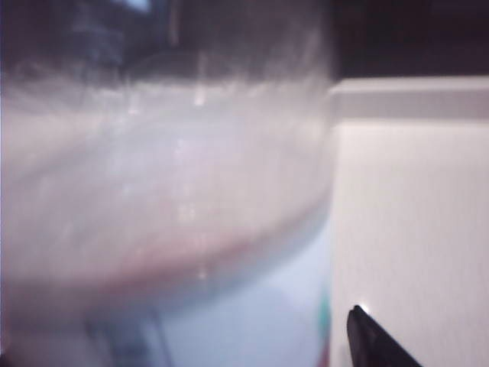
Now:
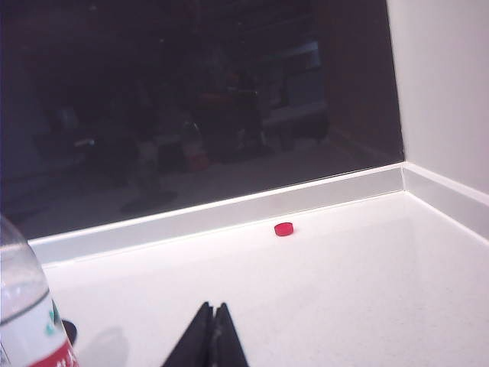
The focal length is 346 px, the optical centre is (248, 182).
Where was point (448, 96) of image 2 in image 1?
out of view
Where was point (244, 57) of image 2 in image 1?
out of view
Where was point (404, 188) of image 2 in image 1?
out of view
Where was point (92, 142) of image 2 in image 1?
out of view
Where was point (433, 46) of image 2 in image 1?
out of view
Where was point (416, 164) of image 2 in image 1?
out of view
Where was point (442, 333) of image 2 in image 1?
out of view
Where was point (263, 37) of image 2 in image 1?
out of view
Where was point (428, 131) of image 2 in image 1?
out of view
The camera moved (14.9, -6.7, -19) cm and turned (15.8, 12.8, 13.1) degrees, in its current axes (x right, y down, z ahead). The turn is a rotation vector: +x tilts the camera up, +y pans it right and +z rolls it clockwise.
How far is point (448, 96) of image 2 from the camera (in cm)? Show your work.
In image 1: out of view, so can't triangulate
Estimated depth ≈ 51.0 cm
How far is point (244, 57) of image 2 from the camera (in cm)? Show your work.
In image 1: out of view, so can't triangulate
Estimated depth ≈ 63.9 cm
